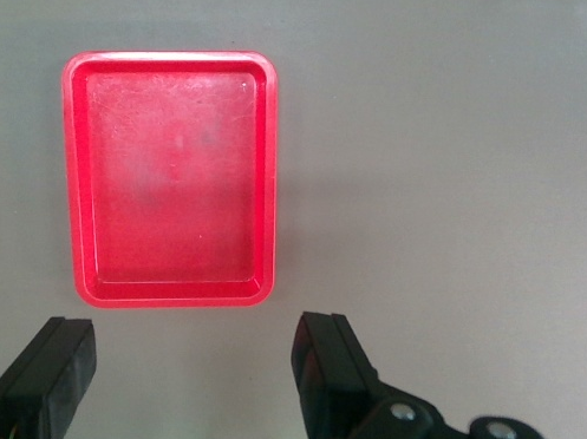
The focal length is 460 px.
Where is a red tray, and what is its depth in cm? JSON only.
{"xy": [170, 131], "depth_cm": 59.7}
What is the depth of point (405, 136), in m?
0.605
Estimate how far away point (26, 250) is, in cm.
62.2
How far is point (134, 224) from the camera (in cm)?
61.8
